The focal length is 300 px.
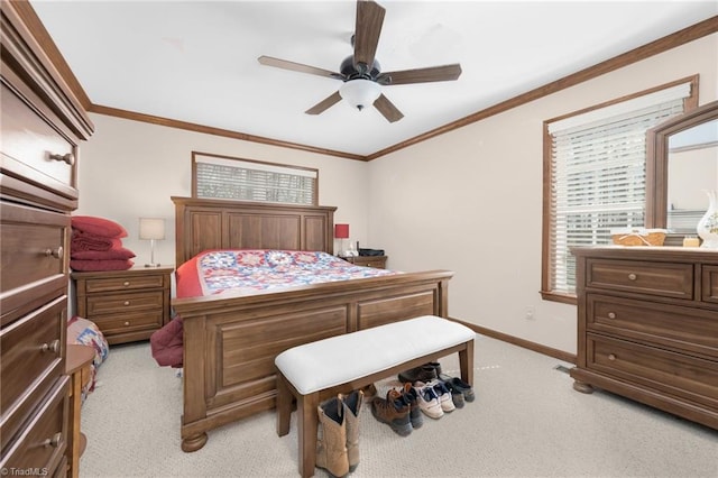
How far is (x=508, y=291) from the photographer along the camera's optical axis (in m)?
3.16

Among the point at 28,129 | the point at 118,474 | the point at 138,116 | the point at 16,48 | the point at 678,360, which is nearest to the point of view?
the point at 16,48

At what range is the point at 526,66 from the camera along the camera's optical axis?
8.26 feet

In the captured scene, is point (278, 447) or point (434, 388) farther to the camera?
point (434, 388)

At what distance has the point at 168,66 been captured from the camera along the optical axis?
8.25 feet

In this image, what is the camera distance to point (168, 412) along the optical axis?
189cm

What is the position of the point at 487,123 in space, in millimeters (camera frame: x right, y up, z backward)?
(1457, 1304, -3361)

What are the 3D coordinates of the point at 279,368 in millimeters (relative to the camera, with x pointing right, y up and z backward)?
(-416, -681, -1558)

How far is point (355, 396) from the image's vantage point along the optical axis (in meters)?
1.55

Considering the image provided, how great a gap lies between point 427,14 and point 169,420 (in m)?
3.01

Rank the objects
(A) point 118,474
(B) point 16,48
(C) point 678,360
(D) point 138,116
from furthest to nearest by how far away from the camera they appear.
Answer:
(D) point 138,116 → (C) point 678,360 → (A) point 118,474 → (B) point 16,48

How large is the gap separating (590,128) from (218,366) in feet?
11.3

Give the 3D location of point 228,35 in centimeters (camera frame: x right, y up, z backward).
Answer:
(-93, 145, -212)

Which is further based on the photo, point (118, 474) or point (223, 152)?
point (223, 152)

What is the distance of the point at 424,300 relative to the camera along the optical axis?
98.5 inches

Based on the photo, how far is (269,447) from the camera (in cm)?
159

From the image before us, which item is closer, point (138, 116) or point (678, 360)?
point (678, 360)

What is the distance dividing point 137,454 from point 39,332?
128 cm

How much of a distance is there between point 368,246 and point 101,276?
12.0ft

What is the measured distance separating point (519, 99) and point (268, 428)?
3.57 m

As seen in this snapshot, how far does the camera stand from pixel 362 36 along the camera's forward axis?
172 centimetres

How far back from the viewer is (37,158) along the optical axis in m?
0.66

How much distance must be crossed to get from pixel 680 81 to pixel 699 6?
1.48 ft
